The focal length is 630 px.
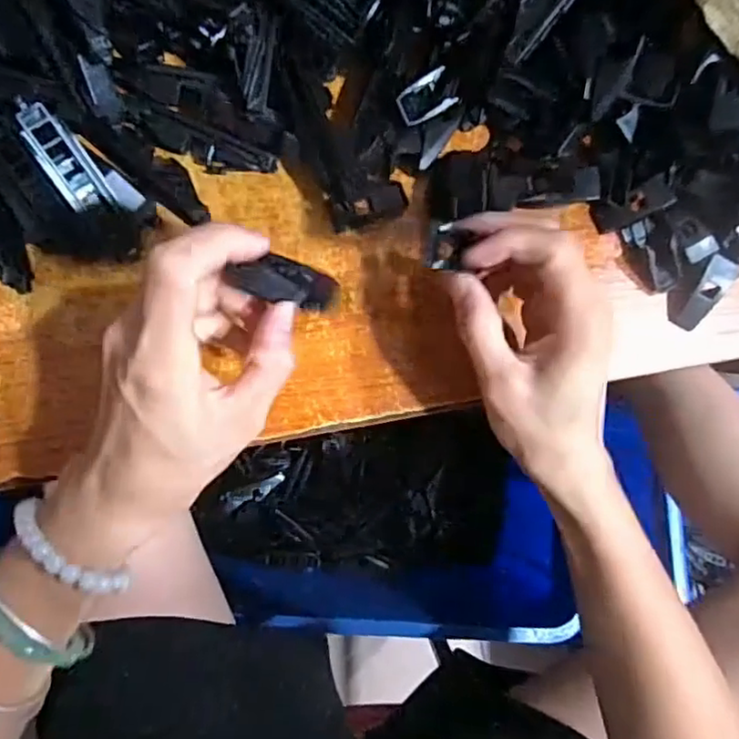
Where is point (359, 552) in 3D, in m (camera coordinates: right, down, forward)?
(-0.013, 0.235, 0.802)

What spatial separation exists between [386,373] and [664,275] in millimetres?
168

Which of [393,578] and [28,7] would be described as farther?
[393,578]

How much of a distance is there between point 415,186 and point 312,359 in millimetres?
110

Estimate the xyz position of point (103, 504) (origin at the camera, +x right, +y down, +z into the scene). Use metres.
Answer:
(-0.106, 0.054, 0.250)

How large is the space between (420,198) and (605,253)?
0.110m

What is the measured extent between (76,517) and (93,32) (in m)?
0.204

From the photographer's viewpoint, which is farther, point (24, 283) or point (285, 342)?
point (24, 283)

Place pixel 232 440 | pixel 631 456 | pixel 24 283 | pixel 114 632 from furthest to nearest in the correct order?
pixel 631 456 → pixel 114 632 → pixel 24 283 → pixel 232 440

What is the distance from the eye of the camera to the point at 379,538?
811mm

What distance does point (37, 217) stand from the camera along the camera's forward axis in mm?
311

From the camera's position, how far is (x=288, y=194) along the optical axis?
0.336 meters

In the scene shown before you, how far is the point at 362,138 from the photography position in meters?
0.327

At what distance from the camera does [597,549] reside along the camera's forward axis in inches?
11.61

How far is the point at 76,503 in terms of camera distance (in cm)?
25.4

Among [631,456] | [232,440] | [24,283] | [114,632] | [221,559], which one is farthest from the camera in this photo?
[221,559]

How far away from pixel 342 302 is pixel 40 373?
0.155m

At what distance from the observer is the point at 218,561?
760 millimetres

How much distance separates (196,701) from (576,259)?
0.440 m

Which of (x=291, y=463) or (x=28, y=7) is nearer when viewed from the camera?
(x=28, y=7)

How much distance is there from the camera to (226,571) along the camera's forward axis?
2.498 ft

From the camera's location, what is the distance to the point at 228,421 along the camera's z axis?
0.809 ft

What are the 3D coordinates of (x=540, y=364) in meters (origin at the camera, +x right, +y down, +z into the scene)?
(0.073, -0.002, 0.268)
